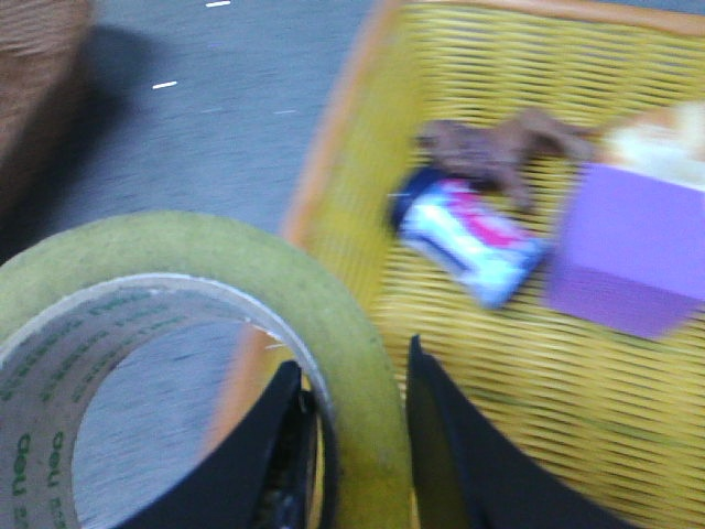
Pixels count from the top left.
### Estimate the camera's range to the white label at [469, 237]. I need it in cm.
I'd estimate 28.1 cm.

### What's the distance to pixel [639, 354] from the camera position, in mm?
Looks like 296 mm.

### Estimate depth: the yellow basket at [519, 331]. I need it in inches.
About 12.0 in from the camera.

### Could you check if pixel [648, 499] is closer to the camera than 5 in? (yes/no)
no

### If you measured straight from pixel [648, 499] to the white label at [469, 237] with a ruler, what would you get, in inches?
Estimated: 5.9 in.

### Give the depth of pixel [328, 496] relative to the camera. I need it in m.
It's about 0.094 m away.

